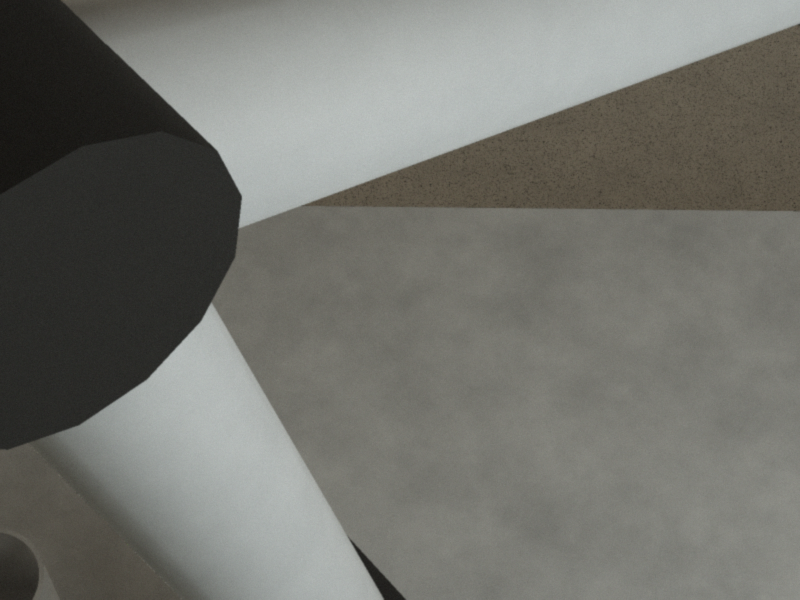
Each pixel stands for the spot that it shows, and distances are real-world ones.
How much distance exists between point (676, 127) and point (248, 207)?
1717mm

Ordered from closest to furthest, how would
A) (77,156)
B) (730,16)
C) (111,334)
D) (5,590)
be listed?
1. (77,156)
2. (111,334)
3. (730,16)
4. (5,590)

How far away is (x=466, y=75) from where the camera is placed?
1.637 ft

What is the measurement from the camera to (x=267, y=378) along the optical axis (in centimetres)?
113.8

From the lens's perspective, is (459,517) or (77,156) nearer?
(77,156)

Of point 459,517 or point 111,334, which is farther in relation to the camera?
point 459,517

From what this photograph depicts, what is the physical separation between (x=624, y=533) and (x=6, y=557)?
16.83 inches

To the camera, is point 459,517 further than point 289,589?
Yes

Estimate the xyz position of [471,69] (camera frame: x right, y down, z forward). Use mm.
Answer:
(24, -77, 500)

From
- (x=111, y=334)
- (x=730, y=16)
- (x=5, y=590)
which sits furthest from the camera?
(x=5, y=590)

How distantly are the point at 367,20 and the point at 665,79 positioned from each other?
1744 mm

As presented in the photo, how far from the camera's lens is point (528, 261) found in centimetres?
120.3

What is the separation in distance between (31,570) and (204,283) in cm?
64.1

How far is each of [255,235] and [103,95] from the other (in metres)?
0.855

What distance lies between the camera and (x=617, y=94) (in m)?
2.134

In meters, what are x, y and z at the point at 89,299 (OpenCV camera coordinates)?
(-0.080, 0.000, 0.386)

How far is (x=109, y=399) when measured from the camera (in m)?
0.423

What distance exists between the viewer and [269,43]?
43.9 centimetres

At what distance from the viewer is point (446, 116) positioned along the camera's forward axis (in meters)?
0.499

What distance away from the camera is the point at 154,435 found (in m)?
0.487

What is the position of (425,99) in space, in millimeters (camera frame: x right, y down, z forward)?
(8, -65, 487)

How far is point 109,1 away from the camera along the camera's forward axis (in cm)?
42.4

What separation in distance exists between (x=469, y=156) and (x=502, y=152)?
47 millimetres
